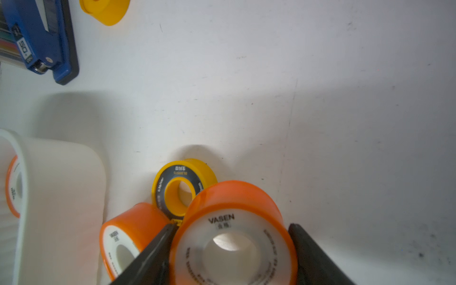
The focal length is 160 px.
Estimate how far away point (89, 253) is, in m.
0.151
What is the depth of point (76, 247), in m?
0.141
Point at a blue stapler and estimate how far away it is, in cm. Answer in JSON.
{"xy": [46, 49], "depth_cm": 18.3}
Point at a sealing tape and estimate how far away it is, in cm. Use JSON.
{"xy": [217, 229], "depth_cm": 7.5}
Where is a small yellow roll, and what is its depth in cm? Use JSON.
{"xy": [108, 11], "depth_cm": 17.7}
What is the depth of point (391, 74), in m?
0.106
